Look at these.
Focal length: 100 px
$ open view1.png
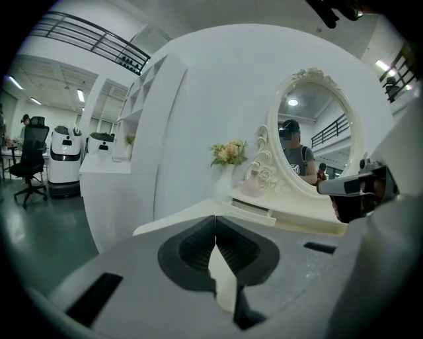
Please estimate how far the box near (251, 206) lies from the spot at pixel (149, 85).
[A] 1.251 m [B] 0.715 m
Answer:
A
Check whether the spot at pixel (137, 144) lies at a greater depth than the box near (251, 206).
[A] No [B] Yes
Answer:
B
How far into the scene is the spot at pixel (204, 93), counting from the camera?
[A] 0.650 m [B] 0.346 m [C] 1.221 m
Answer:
A
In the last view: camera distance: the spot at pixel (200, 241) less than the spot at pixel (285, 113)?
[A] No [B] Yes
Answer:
B
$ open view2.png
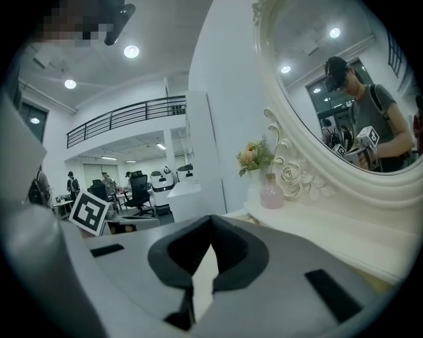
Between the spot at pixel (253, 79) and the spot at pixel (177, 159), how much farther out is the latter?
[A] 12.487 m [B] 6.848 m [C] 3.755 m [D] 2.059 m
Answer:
C
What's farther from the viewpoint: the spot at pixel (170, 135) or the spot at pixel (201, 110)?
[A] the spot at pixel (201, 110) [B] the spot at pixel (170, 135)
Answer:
B
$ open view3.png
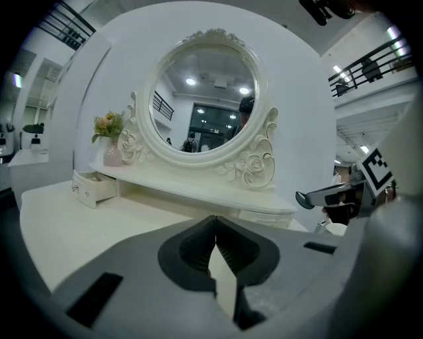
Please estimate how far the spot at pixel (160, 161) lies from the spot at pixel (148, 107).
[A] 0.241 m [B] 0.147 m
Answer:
A
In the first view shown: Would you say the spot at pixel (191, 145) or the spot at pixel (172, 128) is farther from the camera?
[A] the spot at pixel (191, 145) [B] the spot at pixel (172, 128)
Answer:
B
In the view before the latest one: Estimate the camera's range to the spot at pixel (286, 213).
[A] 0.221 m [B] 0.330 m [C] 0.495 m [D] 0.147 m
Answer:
A
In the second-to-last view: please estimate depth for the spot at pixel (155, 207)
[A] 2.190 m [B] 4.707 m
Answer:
A
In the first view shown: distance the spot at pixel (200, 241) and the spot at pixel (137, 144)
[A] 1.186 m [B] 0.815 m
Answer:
B
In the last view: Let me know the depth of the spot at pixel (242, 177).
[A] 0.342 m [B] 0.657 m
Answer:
A
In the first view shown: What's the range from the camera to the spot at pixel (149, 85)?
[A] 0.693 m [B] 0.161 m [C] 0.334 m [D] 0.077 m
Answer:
A
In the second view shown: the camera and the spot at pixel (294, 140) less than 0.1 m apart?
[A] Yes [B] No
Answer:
B
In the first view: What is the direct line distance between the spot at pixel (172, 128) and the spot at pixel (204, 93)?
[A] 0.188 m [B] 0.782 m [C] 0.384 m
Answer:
C
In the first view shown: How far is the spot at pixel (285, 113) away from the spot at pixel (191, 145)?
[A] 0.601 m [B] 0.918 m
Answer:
A
